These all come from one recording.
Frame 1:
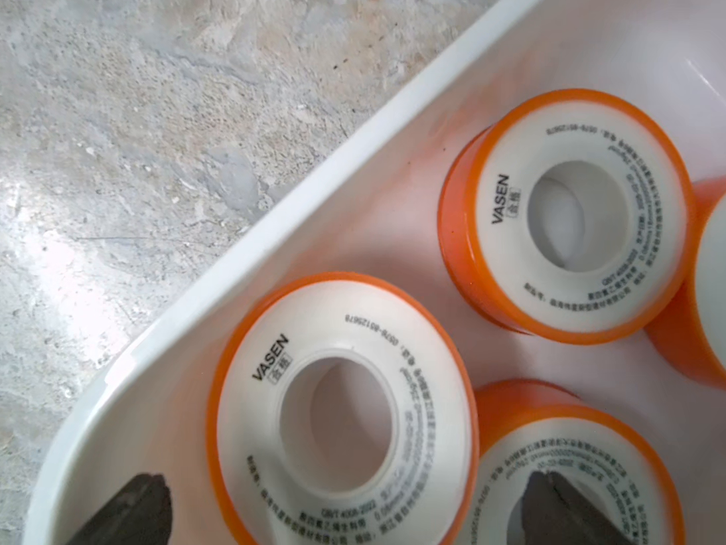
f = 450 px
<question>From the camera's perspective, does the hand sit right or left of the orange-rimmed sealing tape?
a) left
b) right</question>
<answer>a)</answer>
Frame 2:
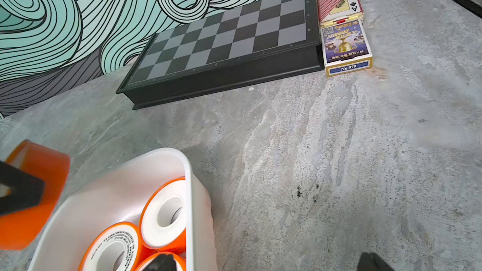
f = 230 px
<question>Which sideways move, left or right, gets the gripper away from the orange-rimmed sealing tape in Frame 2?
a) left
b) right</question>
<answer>b)</answer>
